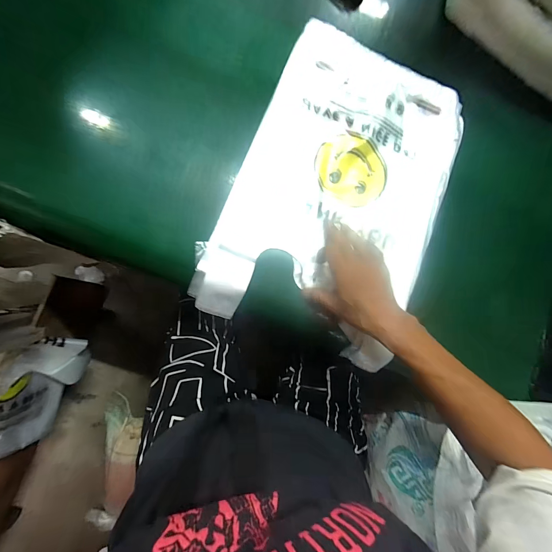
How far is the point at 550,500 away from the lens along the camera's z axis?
0.251 m

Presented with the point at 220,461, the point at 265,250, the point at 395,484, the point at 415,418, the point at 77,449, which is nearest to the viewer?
the point at 220,461

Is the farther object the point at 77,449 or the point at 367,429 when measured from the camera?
the point at 77,449

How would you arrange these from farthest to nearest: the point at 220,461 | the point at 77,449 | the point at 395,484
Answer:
the point at 77,449
the point at 395,484
the point at 220,461

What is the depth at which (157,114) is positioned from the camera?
0.401 metres

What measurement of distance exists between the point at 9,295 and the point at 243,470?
64.6 cm

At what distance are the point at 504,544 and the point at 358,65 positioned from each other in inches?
22.94

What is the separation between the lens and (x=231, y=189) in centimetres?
42.1

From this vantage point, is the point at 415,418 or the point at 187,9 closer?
the point at 187,9

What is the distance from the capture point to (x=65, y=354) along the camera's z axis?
2.186 ft

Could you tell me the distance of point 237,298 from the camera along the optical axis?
41.5 centimetres

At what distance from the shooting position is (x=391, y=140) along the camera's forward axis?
47.2 centimetres

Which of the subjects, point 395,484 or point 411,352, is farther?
point 395,484

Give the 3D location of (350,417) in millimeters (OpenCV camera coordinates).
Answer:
(126, 239, 499)

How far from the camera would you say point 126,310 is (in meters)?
0.972

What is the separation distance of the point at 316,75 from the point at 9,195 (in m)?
0.460

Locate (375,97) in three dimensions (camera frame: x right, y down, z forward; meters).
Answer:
(0.157, -0.281, 0.465)

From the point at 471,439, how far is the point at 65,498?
3.760 ft

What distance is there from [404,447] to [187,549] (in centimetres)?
53.1

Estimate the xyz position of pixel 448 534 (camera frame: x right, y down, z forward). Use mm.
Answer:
(217, 326, 372)

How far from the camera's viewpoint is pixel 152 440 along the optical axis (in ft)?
1.469

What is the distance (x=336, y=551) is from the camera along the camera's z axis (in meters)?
0.201

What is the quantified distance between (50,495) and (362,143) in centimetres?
125.3
